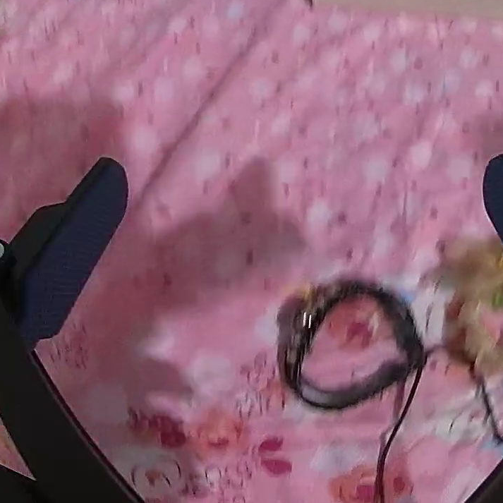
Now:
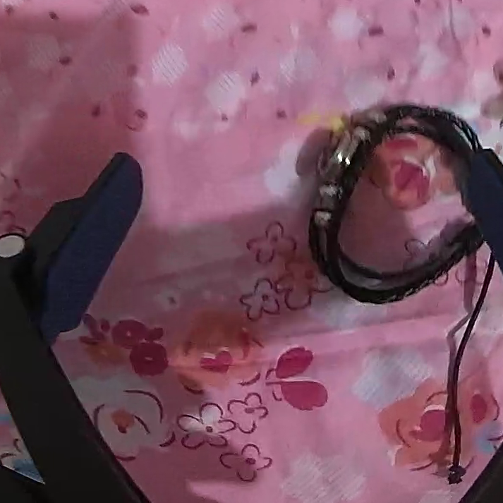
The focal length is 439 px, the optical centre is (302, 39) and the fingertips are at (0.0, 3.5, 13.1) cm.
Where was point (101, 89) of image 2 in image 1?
[138, 265]
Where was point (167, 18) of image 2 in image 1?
[184, 213]
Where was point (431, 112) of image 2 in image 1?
[376, 287]
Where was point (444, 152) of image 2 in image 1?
[387, 310]
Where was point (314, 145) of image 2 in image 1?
[288, 306]
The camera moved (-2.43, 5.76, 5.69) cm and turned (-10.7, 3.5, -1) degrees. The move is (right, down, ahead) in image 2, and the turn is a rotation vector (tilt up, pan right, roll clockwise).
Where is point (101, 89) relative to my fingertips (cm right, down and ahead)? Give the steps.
Same point in image 1: (138, 265)
Lens distortion: too large to triangulate
Depth ≈ 13.8 cm
Right of the camera ≈ -6.9 cm
Down from the camera ≈ 1.7 cm
Offset = (right, down, depth) − fingertips = (-6.9, 1.7, 13.8) − (0.0, 3.5, 13.1) = (-6.9, -1.8, 0.7) cm
Between the fingers? no
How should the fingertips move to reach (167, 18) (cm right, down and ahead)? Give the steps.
Same point in image 1: (184, 213)
Lens distortion: too large to triangulate
Depth ≈ 16.4 cm
Right of the camera ≈ -5.2 cm
Down from the camera ≈ -0.8 cm
Offset = (right, down, depth) − fingertips = (-5.2, -0.8, 16.4) − (0.0, 3.5, 13.1) = (-5.2, -4.3, 3.3) cm
Between the fingers? no
